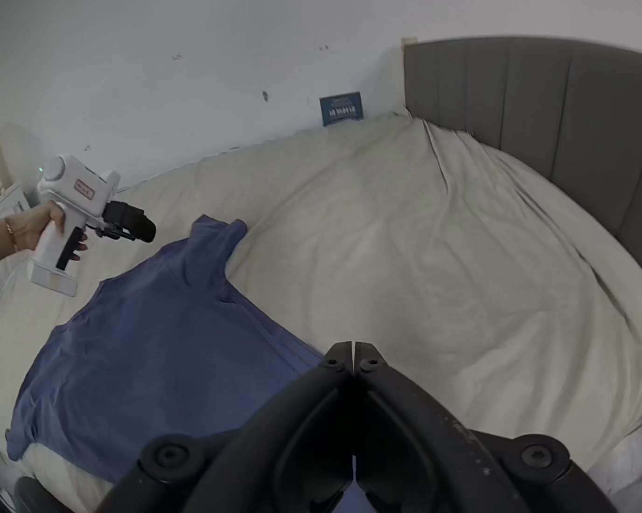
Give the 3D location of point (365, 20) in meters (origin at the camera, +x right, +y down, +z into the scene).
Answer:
(0.144, -0.937, 0.763)

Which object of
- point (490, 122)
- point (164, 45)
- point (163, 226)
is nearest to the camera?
point (490, 122)

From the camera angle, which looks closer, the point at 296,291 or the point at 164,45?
the point at 296,291

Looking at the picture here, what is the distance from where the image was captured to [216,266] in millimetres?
389

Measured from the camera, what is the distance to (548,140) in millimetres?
294

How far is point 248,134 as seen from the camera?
3.397 ft

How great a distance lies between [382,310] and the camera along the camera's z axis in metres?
0.285

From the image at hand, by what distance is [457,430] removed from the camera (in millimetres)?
52

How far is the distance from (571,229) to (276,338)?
41.7 cm

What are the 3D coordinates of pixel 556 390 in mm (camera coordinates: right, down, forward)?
(207, 133, 157)

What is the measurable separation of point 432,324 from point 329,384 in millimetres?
208

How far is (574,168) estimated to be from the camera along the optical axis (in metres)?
0.256

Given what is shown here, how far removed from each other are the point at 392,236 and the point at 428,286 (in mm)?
99

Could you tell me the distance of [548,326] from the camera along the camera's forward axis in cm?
20.2

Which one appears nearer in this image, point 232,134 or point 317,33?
point 317,33

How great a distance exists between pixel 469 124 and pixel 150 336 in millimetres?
756

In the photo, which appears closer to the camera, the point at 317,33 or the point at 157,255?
the point at 157,255

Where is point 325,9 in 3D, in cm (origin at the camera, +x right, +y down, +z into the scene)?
(-2.1, -95.4, 73.0)

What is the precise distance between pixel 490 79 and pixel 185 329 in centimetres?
69.6

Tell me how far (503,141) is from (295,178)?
46.1cm

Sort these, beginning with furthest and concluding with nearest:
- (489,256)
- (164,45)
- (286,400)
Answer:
(164,45) → (489,256) → (286,400)

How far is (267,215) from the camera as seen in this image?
477mm

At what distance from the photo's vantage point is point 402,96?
3.200ft
